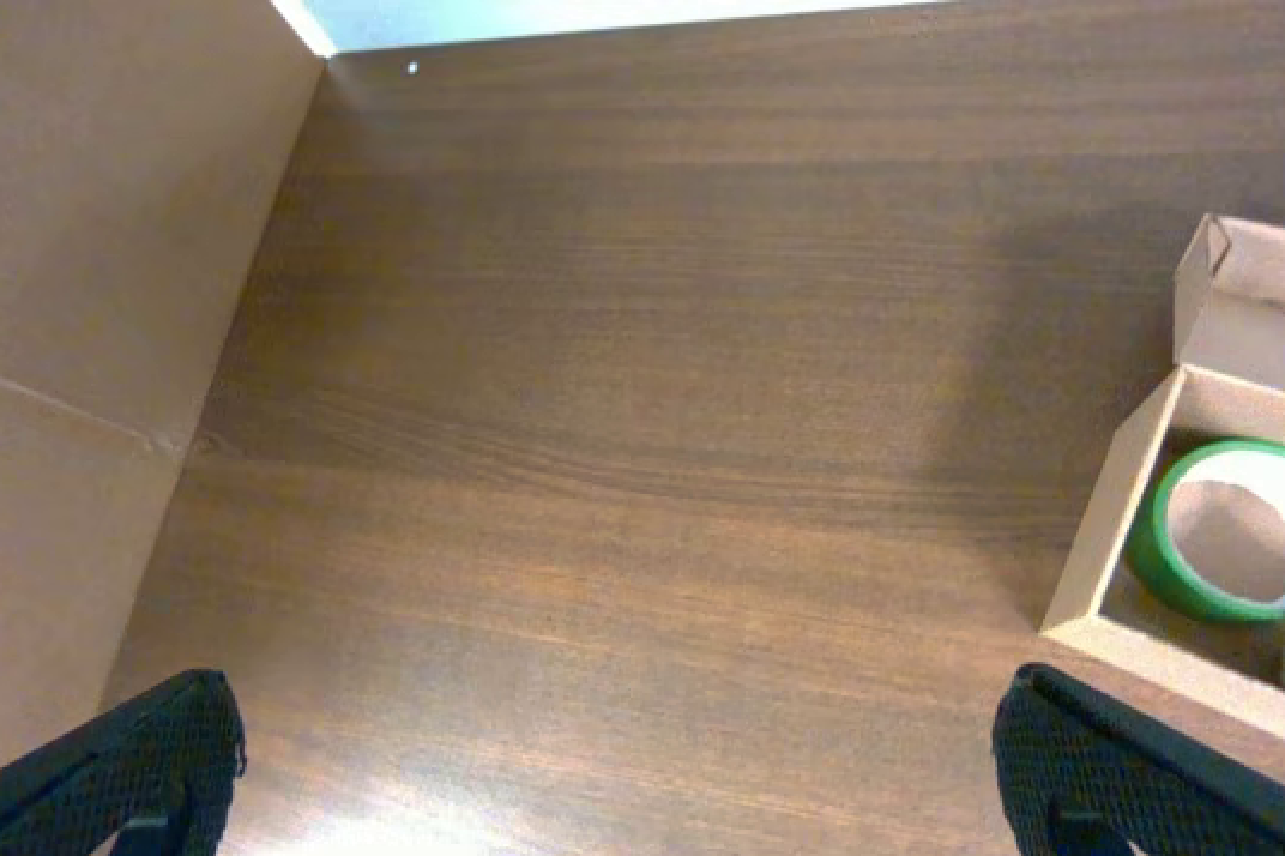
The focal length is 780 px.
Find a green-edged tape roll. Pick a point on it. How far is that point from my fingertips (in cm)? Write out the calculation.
Where the fingertips would meet: pixel (625, 709), depth ≈ 9.5 cm
Green-edged tape roll: pixel (1257, 466), depth ≈ 40.5 cm
Forward = object depth - fingertip depth = 40.5 - 9.5 = 31.0 cm
Right of the fingertips ≈ 32.9 cm
Down from the fingertips ≈ -1.7 cm
Straight-line distance = √(forward² + right² + down²) = √(31.0² + 32.9² + (-1.7)²) = 45.2 cm
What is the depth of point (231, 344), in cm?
68.8
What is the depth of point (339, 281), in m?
0.68
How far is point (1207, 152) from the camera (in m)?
0.51
